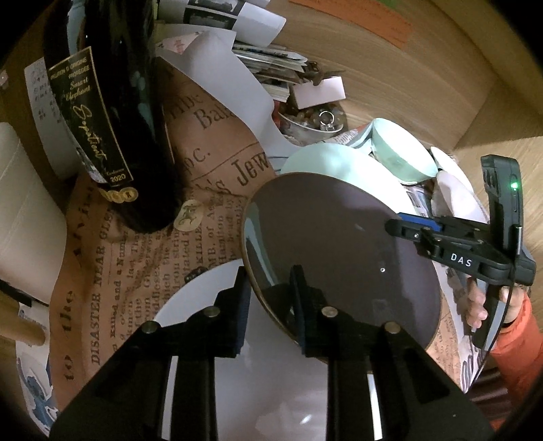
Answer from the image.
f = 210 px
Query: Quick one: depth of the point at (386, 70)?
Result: 9.8 inches
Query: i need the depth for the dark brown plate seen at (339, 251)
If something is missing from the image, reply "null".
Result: 6.6 inches
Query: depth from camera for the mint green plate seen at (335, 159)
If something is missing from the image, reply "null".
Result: 10.2 inches
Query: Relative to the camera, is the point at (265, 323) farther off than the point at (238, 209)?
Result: no
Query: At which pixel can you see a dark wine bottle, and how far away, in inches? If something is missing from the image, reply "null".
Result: (112, 118), 3.0 inches
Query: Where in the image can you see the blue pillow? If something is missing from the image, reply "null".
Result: null
